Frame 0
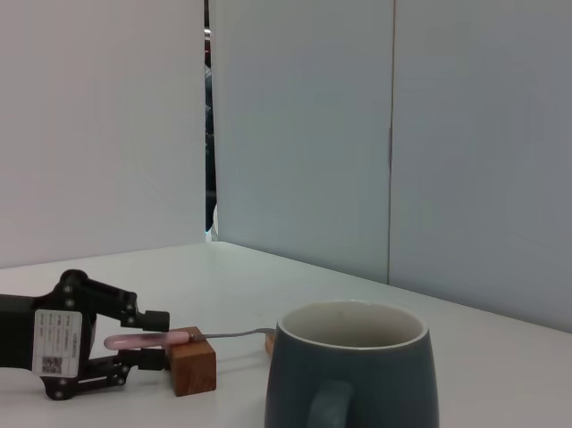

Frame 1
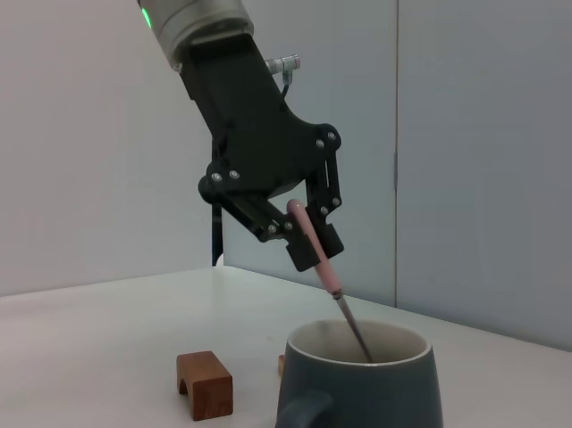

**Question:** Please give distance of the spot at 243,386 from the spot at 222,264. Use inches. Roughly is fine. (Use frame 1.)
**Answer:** 24

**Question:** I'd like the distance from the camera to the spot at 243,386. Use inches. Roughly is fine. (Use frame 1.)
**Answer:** 18

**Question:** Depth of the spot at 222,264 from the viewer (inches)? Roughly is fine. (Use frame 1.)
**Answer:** 41

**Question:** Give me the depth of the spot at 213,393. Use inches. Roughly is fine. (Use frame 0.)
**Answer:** 16

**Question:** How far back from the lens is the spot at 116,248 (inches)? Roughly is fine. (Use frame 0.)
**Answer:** 35

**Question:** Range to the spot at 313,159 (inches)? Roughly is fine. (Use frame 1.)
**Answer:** 13

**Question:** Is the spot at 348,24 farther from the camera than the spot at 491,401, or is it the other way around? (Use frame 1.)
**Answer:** spot at 348,24

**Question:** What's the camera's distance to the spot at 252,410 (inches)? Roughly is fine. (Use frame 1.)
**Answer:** 16

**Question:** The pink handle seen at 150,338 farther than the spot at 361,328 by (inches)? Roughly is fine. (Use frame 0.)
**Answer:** 4

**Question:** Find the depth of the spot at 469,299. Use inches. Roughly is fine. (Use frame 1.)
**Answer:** 25

